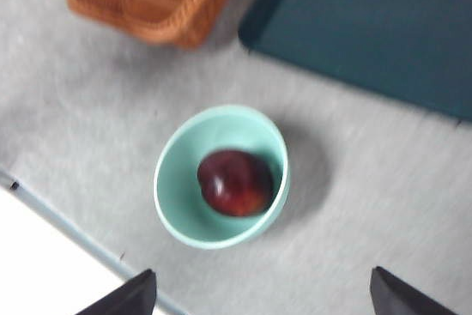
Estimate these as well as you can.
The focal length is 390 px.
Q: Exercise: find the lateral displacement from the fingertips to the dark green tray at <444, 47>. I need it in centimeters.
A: 15.3 right
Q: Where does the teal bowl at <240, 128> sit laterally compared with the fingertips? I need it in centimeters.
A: 2.0 left
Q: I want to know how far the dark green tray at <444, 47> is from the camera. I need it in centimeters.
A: 33.1
